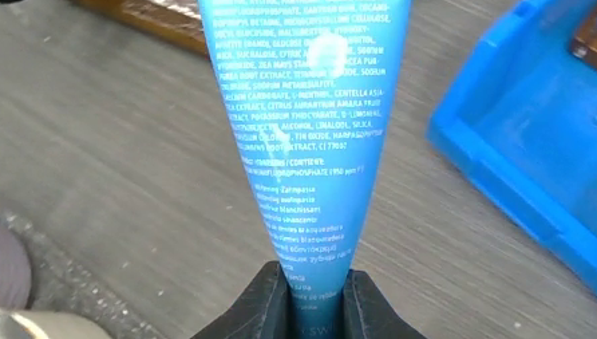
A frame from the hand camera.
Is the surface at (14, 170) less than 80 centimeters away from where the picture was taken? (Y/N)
Y
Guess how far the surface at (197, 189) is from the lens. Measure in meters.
0.437 meters
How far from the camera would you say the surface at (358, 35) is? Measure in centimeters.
11.2 centimeters
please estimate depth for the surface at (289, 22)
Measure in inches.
4.4 inches
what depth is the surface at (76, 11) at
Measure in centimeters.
50.4 centimeters
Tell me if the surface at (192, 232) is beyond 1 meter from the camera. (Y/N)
N
